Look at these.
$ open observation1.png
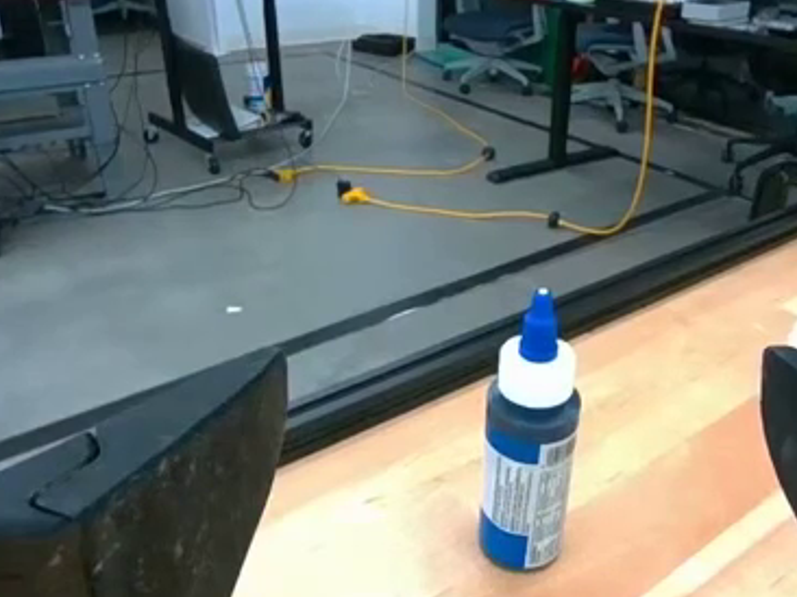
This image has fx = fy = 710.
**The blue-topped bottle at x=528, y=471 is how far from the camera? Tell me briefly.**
The blue-topped bottle at x=528, y=471 sits 254 mm from the camera.

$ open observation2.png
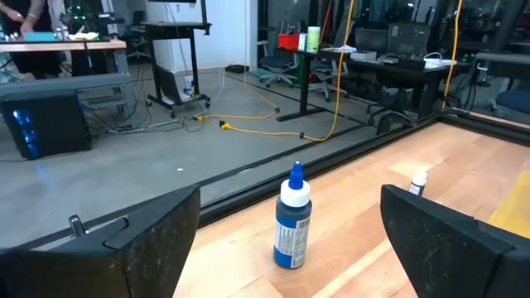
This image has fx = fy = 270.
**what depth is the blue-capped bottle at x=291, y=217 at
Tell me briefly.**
From the lens, the blue-capped bottle at x=291, y=217 is about 247 mm away.

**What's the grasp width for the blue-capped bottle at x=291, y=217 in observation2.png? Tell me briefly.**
The blue-capped bottle at x=291, y=217 in observation2.png measures 32 mm across.

